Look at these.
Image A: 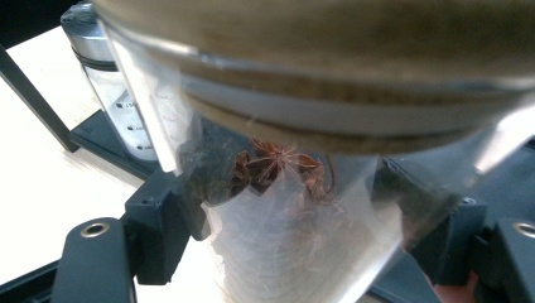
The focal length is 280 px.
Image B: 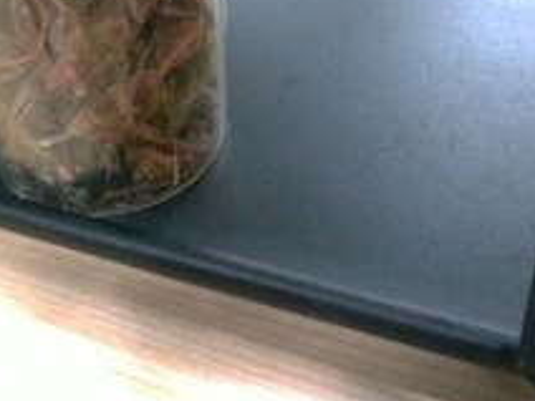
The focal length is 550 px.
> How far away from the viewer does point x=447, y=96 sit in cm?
About 16.3 centimeters
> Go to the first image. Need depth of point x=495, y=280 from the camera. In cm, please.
About 6.2 centimeters
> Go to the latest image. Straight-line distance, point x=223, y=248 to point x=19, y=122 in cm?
About 5.2 centimeters
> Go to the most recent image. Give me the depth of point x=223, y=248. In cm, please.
About 12.5 centimeters
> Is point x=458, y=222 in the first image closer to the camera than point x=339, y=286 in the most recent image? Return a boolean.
True
